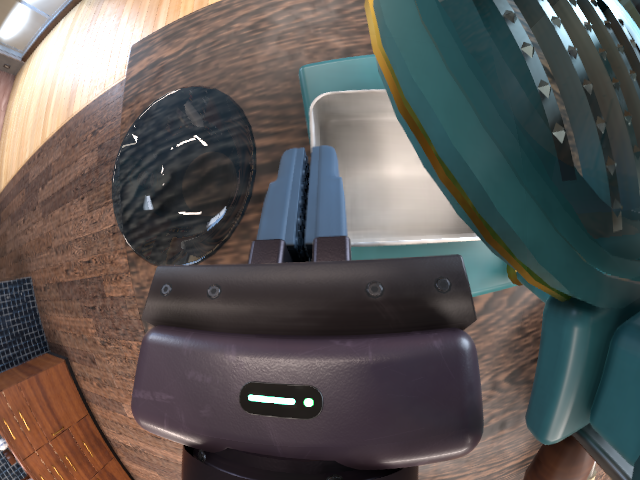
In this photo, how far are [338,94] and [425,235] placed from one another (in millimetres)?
98

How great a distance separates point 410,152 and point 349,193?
0.05 metres

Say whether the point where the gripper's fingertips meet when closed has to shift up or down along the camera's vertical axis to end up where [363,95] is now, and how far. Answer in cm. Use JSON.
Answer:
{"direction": "up", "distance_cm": 4.9}

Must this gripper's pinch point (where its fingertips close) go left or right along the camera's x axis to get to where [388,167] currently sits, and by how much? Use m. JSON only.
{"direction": "right", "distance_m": 0.047}

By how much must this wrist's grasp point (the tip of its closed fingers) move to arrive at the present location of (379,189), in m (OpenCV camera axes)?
(0.040, -0.001, 0.034)

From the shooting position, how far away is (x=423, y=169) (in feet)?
0.52

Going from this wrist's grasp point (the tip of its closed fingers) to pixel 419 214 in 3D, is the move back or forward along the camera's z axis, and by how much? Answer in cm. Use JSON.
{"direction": "forward", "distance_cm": 3.2}

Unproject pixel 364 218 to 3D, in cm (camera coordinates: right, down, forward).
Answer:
(2.8, -1.4, 16.4)

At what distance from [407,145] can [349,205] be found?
56mm

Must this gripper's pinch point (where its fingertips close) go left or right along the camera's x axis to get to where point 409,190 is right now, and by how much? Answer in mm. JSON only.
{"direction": "right", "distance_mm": 60}

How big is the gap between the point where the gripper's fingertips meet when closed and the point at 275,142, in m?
0.08

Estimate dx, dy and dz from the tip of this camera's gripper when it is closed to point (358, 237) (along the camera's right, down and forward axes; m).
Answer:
(0.027, 0.029, 0.034)

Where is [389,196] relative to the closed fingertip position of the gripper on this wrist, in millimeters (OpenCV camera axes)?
(47, 3, 34)

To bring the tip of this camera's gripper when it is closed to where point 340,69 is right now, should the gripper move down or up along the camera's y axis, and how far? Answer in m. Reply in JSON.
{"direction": "up", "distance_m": 0.091}

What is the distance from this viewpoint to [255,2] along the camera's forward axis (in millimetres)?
178

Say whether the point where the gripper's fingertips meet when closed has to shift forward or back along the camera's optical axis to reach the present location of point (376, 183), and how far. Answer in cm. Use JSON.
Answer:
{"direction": "forward", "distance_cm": 3.4}

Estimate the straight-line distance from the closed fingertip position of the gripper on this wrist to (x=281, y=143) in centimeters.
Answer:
7.3

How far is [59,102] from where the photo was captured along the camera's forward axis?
109.3cm

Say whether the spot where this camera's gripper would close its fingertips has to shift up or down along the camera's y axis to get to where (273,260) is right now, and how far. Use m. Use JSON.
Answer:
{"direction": "down", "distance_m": 0.037}

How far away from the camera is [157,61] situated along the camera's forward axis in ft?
0.63
